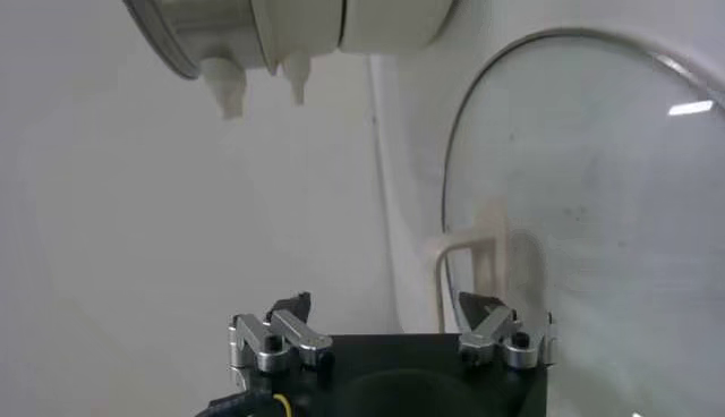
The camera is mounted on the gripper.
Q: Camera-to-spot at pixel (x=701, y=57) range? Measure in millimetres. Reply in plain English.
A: Roughly 125 mm from the viewpoint.
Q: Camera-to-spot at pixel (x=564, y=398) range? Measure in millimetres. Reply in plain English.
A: Roughly 220 mm from the viewpoint.
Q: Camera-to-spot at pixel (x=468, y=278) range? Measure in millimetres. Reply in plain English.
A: Roughly 340 mm from the viewpoint.
